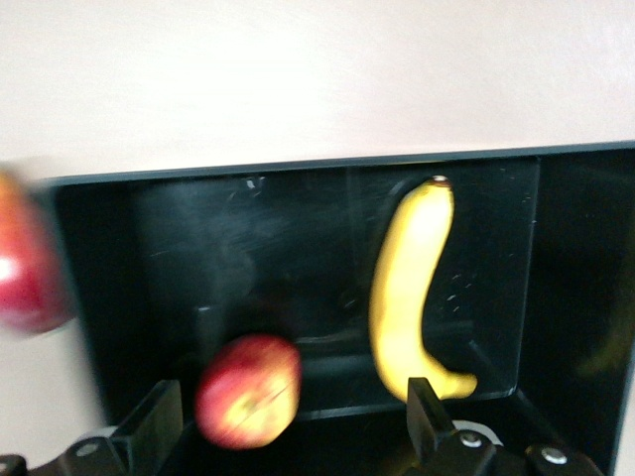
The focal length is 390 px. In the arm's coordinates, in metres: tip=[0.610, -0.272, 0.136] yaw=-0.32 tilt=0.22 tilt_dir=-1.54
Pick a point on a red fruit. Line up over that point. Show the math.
Red fruit: at (31, 278)
Going straight down, the gripper lands at: (292, 268)
Gap right in the picture ≈ -0.163 m
Gap up in the picture ≈ 0.020 m, ignoring height (the point only appears below the landing spot because of the viewpoint)
Picture right, in the arm's axes = (cos(yaw), sin(yaw)) = (cos(-0.32), sin(-0.32)) = (0.949, -0.315)
Picture up, in the arm's axes = (-sin(yaw), cos(yaw)) = (0.315, 0.949)
Move = gap right × picture right + gap up × picture up = -0.163 × (0.949, -0.315) + 0.020 × (0.315, 0.949) = (-0.148, 0.070) m
New position = tip + move = (0.610, -0.272) + (-0.148, 0.070) = (0.462, -0.202) m
Length of the move = √((-0.148)² + 0.070²) = 0.164 m
Lined up before moving (within 0.02 m)? 0.164 ≥ 0.02, so no
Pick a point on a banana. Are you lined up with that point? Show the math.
Banana: at (413, 288)
Going straight down, the gripper lands at: (292, 268)
Gap right in the picture ≈ 0.087 m
Gap up in the picture ≈ -0.008 m
Picture right, in the arm's axes = (cos(yaw), sin(yaw)) = (cos(-0.32), sin(-0.32)) = (0.949, -0.315)
Picture up, in the arm's axes = (-sin(yaw), cos(yaw)) = (0.315, 0.949)
Move = gap right × picture right + gap up × picture up = 0.087 × (0.949, -0.315) + (-0.008) × (0.315, 0.949) = (0.080, -0.035) m
New position = tip + move = (0.610, -0.272) + (0.080, -0.035) = (0.690, -0.307) m
Length of the move = √(0.080² + (-0.035)²) = 0.087 m
Lined up (within 0.02 m)? 0.087 ≥ 0.02, so no
